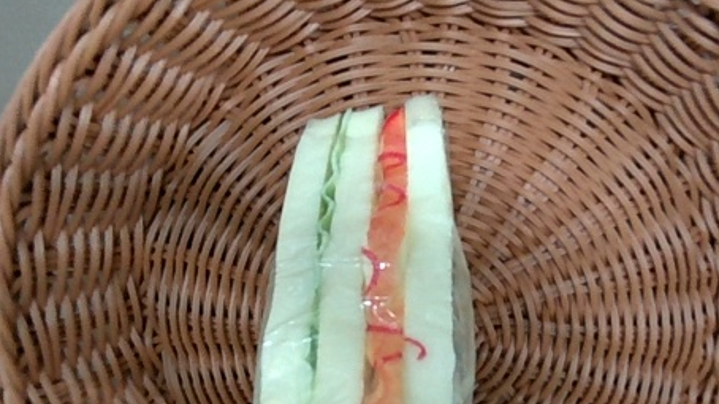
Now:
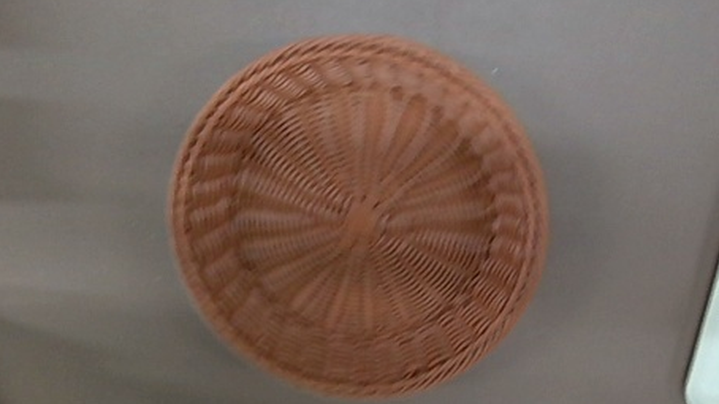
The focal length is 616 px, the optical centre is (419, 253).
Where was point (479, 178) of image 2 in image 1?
[701, 328]
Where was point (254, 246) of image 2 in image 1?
[174, 289]
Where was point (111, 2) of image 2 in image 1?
out of view
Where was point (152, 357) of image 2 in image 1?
out of view
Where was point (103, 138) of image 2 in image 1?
out of view
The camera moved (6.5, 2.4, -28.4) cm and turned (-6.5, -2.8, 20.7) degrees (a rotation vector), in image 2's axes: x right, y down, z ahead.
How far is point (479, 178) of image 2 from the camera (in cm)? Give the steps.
In image 1: (701, 328)
Lens distortion: small
With the camera's turn undone = (701, 328) rotated by (6.5, 2.8, -20.7) degrees = (734, 148)
Shift in x = 734 − 479 = 255 px
Pixels from centre = 734 − 419 = 315 px
Depth = (focal length × move right − pixels from centre × move ahead) / shift = (616 × 6.5 − 315 × (-28.4)) / 255 = (4004 − (-8946)) / 255 = 12950 / 255 = 50.8 cm
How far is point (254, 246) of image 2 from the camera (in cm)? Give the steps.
In image 1: (174, 289)
Lens distortion: small
With the camera's turn undone = (174, 289) rotated by (6.5, 2.8, -20.7) degrees = (225, 297)
Shift in y = 297 − 246 = 51 px
Pixels from centre = 297 − 253 = 44 px
Depth = (focal length × move down − pixels from centre × move ahead) / shift = (616 × 2.4 − 44 × (-28.4)) / 51 = (1478.4 − (-1249.6)) / 51 = 2728 / 51 = 53.5 cm
